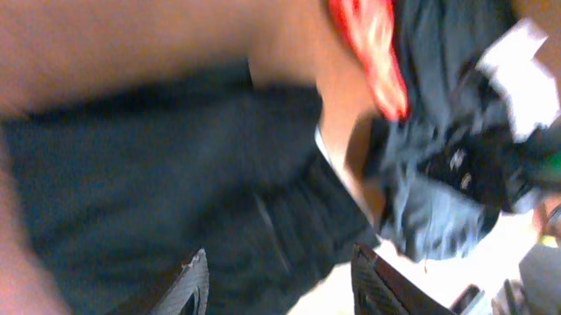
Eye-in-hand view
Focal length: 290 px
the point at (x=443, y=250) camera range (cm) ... 45.4
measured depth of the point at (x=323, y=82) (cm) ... 35.8
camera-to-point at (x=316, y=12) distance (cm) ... 35.2
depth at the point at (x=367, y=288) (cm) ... 7.8
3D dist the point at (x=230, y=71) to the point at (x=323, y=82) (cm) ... 12.1
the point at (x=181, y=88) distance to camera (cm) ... 27.5
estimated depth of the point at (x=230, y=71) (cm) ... 29.9
